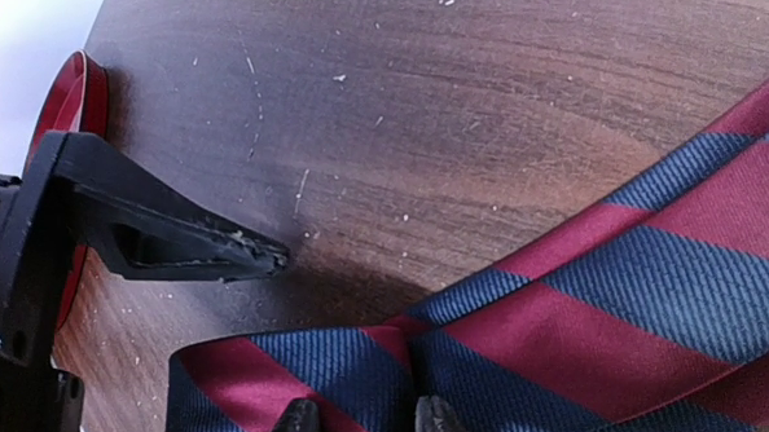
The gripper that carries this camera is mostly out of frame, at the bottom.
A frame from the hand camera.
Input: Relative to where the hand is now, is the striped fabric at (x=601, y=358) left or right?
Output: Right, as far as I can tell.
